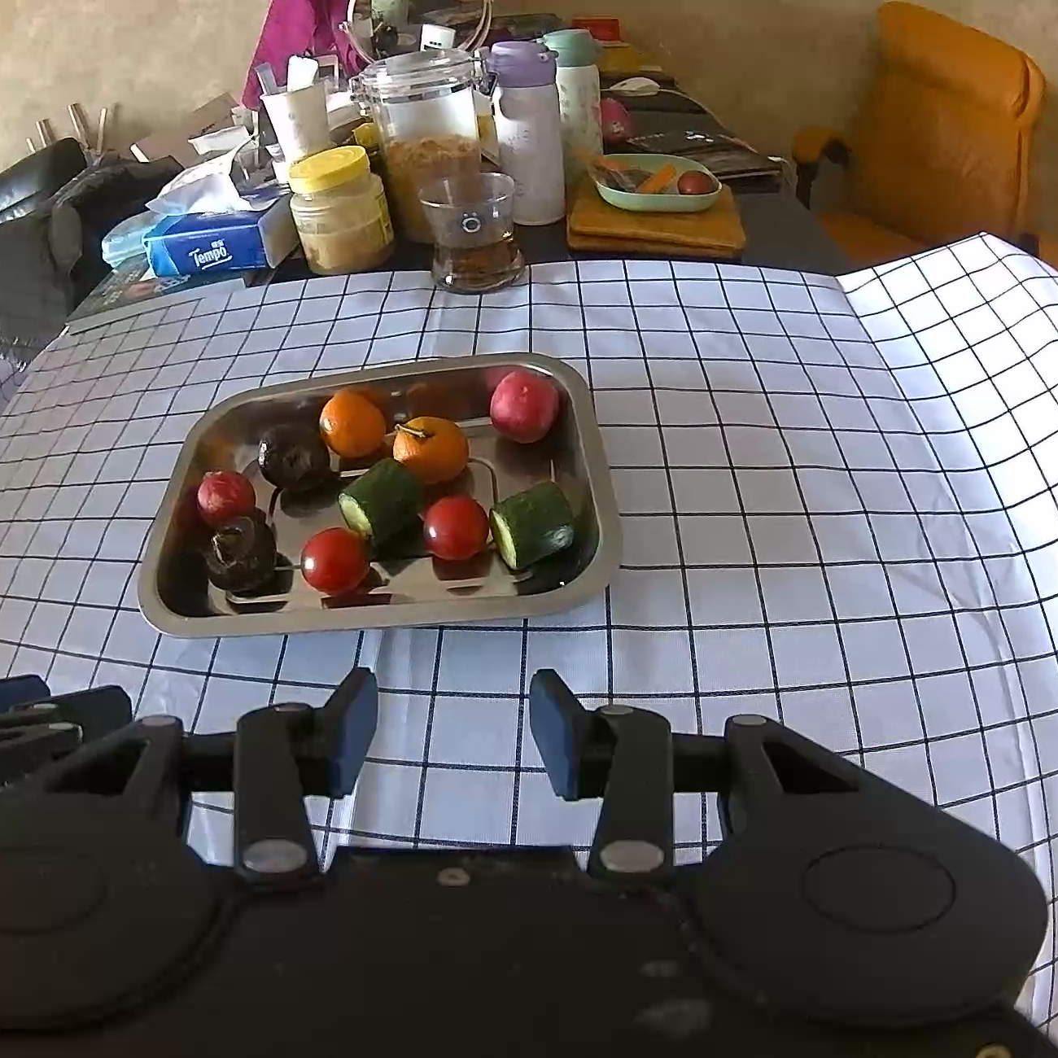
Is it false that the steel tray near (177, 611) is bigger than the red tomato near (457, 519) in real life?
No
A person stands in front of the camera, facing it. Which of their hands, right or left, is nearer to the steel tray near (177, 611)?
Right
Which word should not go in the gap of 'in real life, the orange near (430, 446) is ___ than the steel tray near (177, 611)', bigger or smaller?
Bigger
